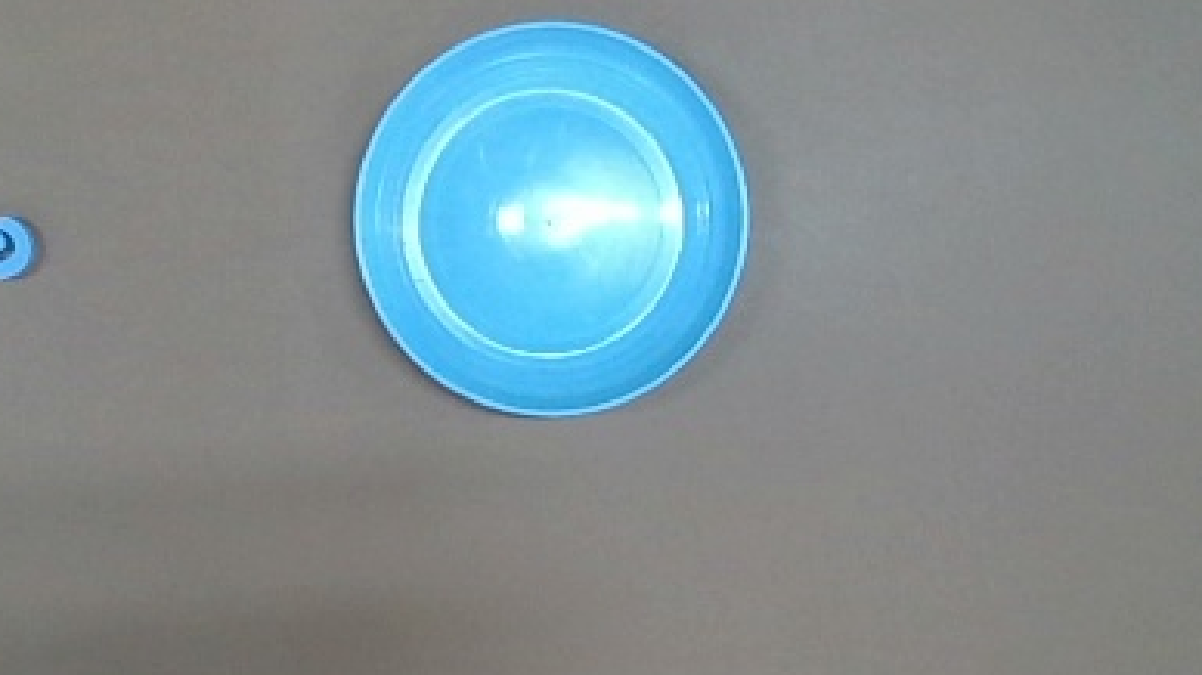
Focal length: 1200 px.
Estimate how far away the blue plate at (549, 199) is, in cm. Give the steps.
Actual size ~ 19.7 cm
Opposite edges: (357, 218), (748, 218)
Size in the image = 748 - 357 = 391 px
Distance = focal length * actual size / size in the image = 1200 * 19.7 / 391 = 60.5 cm
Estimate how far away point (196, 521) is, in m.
0.638
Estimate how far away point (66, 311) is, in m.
0.632
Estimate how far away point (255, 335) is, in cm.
63.2
